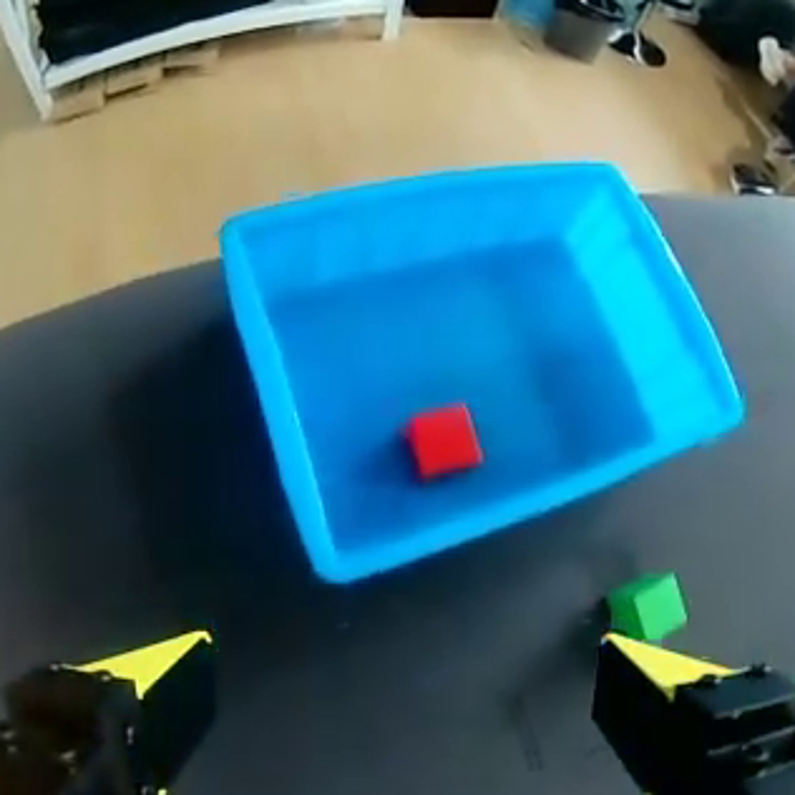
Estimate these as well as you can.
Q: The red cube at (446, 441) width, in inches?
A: Approximately 1.4 inches.
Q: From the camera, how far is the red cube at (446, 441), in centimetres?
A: Approximately 24.6 centimetres.
